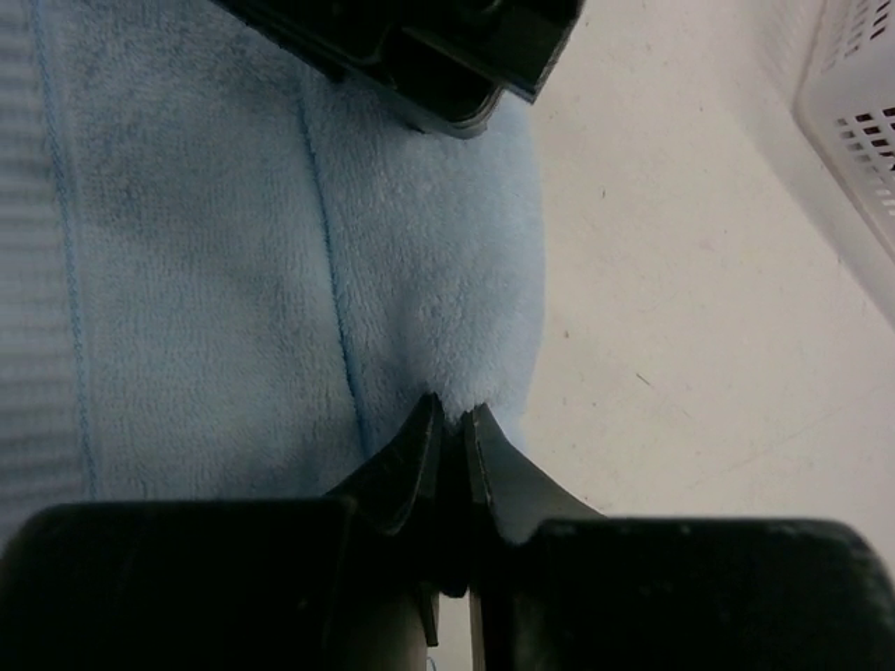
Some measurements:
Query: Starting from the middle of the photo, should the arm slide left or right to touch the basket located at (x=846, y=97)?
Result: right
Query: Which way should the blue towel located at (x=246, y=264) slide to get farther from the centre of the photo, right or left?
Result: left
Query: Suppose the basket located at (x=846, y=97) gets nudged to the right in the picture; would it end up more centred?
Result: no
